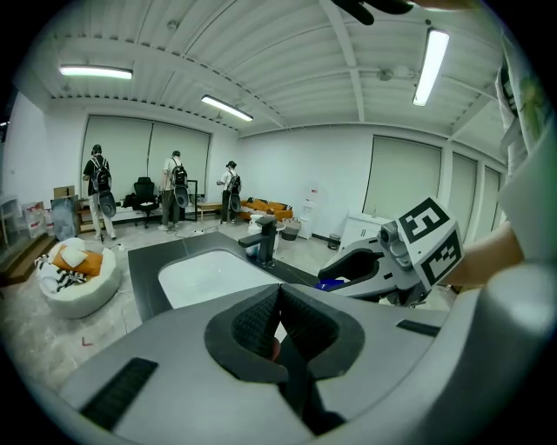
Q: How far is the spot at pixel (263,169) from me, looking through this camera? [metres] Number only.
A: 3.964
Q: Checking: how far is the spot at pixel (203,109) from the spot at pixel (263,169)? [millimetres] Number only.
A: 2508
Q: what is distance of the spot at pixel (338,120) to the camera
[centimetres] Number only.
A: 254.3
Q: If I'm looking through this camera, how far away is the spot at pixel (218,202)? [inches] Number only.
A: 173.2
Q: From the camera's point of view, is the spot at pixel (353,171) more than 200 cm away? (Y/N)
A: Y
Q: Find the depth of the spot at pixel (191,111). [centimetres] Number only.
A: 268.1
